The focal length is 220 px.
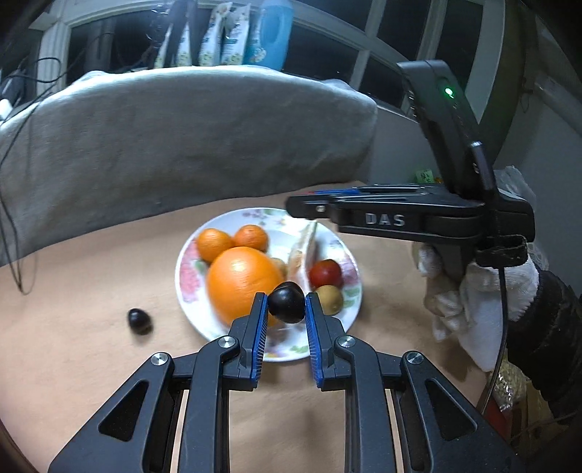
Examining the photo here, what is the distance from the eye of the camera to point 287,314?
0.116m

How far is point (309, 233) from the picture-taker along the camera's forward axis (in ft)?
0.753

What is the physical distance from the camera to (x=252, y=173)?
312 mm

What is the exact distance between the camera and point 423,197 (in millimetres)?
96

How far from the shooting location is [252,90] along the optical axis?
0.222m

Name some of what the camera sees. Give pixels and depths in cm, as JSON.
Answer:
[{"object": "dark fruit", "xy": [286, 303], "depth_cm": 11.5}, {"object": "large orange", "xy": [244, 278], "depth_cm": 15.7}, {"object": "plate", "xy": [189, 291], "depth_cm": 17.9}]

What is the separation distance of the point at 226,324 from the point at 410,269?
0.843 ft

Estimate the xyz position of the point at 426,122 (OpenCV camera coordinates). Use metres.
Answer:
(0.072, -0.062, 0.087)

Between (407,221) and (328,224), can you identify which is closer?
(407,221)

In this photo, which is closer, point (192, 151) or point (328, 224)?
point (192, 151)

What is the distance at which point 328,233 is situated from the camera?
0.841 ft

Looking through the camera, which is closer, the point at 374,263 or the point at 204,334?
the point at 204,334

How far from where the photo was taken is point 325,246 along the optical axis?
0.251 metres

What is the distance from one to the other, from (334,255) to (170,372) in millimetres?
206

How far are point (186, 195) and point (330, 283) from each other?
8.53 inches

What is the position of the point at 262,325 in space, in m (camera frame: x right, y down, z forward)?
(-0.011, 0.036, 0.092)

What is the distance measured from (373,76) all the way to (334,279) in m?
1.531

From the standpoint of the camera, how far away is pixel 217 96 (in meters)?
0.207
